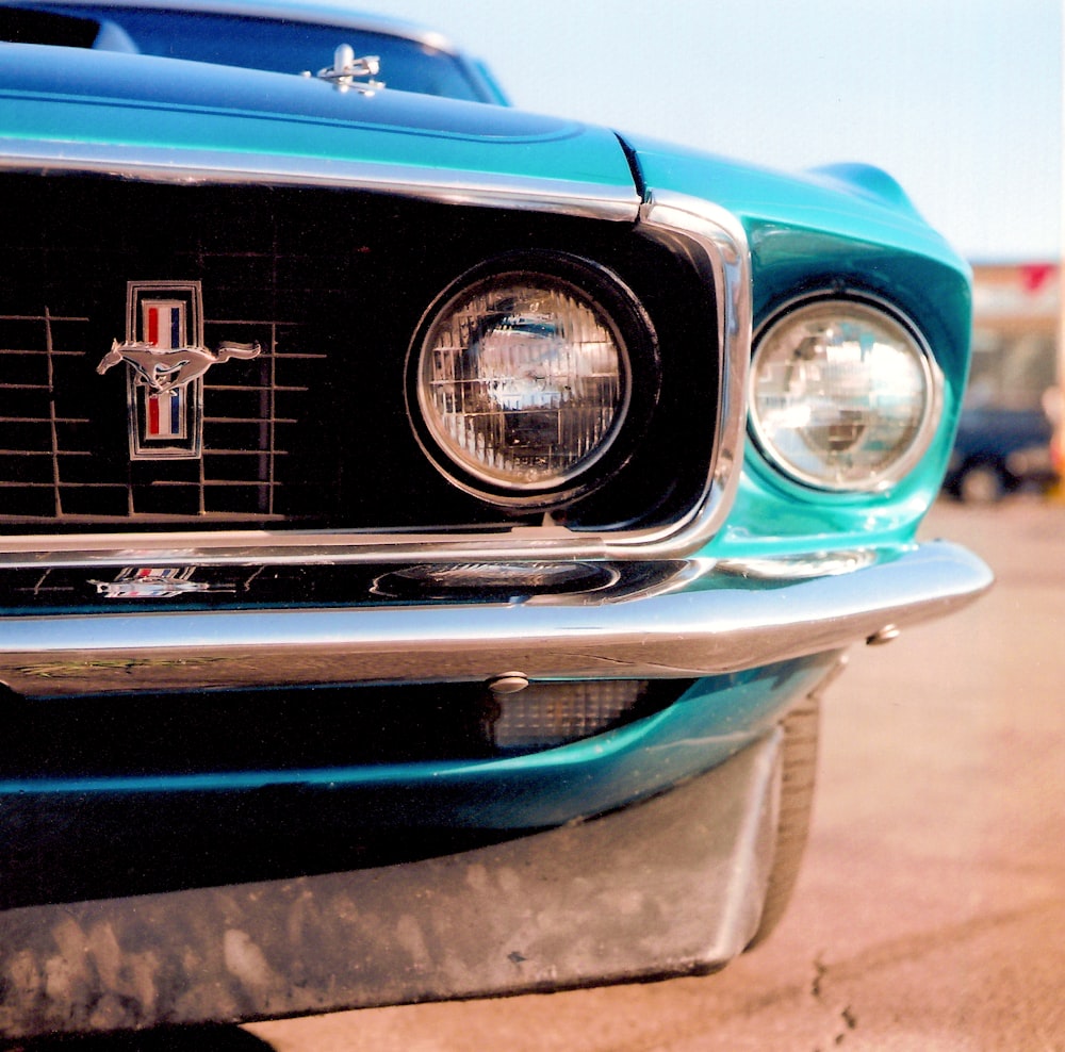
I'd like to know the width of the headlight lens near (522, 381).

I'd say 0.145 m.

I'd like to know the width of the chrome horse badge near (166, 368).

Looks like 0.104 m.

Give me the width of the chrome headlight bezel near (502, 389), please.

roughly 0.178 m

camera to the wheel near (791, 809) distance pls

Estimated at 1.438 m.

